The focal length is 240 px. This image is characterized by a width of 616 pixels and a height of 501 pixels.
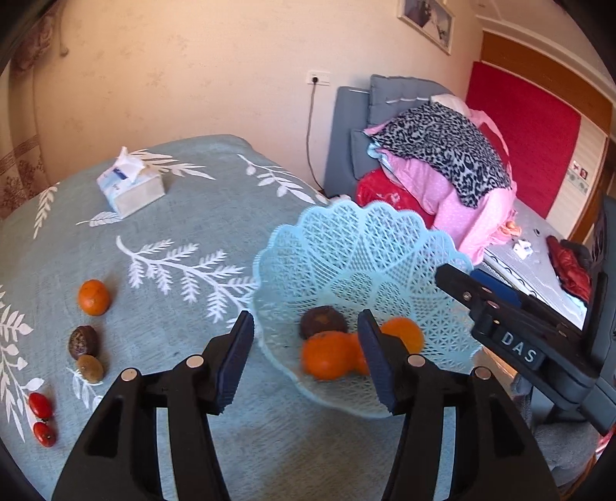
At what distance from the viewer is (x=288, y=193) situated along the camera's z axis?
1.218 feet

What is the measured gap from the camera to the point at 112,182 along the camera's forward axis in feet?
0.92

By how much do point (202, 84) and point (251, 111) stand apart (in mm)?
324

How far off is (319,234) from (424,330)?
0.500 feet

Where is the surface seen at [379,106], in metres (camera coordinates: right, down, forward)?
(0.479, -0.951, 1.264)

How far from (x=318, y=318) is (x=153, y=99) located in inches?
45.41

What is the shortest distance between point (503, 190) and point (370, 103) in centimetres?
97.3

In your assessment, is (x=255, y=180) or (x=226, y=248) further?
(x=255, y=180)

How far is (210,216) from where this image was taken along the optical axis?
317mm

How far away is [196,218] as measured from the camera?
12.23 inches

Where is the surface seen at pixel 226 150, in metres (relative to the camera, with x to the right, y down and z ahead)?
(-0.178, -0.235, 0.477)

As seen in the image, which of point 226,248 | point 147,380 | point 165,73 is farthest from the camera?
point 165,73

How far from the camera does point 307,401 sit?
165mm

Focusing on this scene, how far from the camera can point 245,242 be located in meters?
0.29

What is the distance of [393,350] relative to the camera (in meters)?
0.08

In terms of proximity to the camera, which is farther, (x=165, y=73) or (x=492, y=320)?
(x=165, y=73)

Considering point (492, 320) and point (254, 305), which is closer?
point (492, 320)

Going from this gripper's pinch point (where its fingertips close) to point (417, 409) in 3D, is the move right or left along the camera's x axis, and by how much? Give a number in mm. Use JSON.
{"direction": "right", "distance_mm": 32}

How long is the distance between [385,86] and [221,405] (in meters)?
1.65

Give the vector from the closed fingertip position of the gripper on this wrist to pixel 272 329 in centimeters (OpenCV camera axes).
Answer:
(-2.5, 2.2, 4.4)

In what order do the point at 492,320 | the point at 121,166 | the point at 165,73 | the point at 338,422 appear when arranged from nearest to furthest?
1. the point at 492,320
2. the point at 338,422
3. the point at 121,166
4. the point at 165,73

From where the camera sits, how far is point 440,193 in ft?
3.41

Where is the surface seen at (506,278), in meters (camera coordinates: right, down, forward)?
(1.022, 0.119, 0.881)

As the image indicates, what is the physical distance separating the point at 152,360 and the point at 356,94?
1.65 metres

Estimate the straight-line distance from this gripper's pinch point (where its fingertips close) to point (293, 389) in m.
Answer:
0.09

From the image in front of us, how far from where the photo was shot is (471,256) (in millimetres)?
982

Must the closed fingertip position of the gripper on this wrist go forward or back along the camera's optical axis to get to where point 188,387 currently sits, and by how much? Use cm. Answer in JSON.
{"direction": "back", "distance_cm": 7.0}
